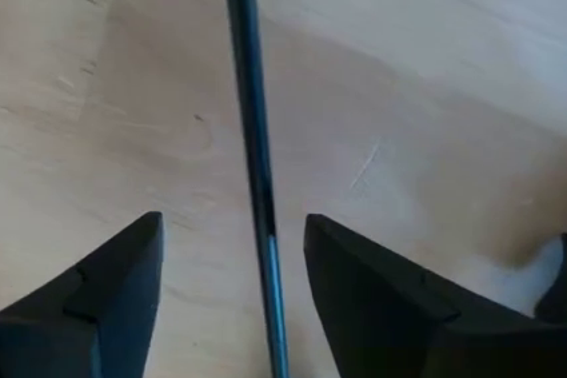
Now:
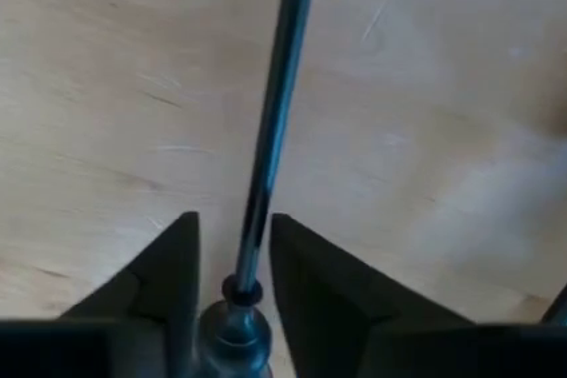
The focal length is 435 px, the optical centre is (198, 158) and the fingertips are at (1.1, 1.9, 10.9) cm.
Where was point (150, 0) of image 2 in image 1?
[176, 151]
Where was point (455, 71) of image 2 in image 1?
[427, 214]
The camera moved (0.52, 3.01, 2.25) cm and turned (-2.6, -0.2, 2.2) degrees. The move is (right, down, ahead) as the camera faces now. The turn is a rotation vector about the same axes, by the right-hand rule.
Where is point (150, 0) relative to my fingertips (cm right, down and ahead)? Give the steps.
Match in image 1: (176, 151)
Lens distortion: small
With the camera's turn undone = (176, 151) rotated by (2.6, 0.2, -2.2) degrees = (177, 132)
Parallax in y = 132 - 0 = 132 px
Pixels from centre = 132 - 158 = -26 px
Depth = (focal length · move down - pixels from centre · move ahead) / parallax = (435 · 3.01 - (-26) · 2.25) / 132 = (1309.35 - (-58.5)) / 132 = 1367.85 / 132 = 10.4 cm
Right of the camera = (x - centre x) · depth / focal length = (150 - 198) · 10.4 / 435 = -1.1 cm
Down from the camera = (y - centre y) · depth / focal length = (0 - 158) · 10.4 / 435 = -3.8 cm
From the fingertips = (right, down, depth) - fingertips = (-1.1, -3.8, 10.4) - (1.1, 1.9, 10.9) = (-2.2, -5.7, -0.5) cm
Between the fingers? no
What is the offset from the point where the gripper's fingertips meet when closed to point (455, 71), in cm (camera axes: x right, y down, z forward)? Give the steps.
Match in image 1: (427, 214)
Lens distortion: small
With the camera's turn undone = (427, 214) rotated by (2.6, 0.2, -2.2) degrees = (430, 185)
Parallax in y = 185 - 71 = 114 px
Pixels from centre = 185 - 158 = 27 px
Depth = (focal length · move down - pixels from centre · move ahead) / parallax = (435 · 3.01 - 27 · 2.25) / 114 = (1309.35 - 60.75) / 114 = 1248.6 / 114 = 11.0 cm
Right of the camera = (x - centre x) · depth / focal length = (455 - 198) · 11.0 / 435 = 6.5 cm
Down from the camera = (y - centre y) · depth / focal length = (71 - 158) · 11.0 / 435 = -2.2 cm
From the fingertips = (right, down, depth) - fingertips = (6.5, -2.2, 11.0) - (1.1, 1.9, 10.9) = (5.4, -4.1, 0.1) cm
Between the fingers? no
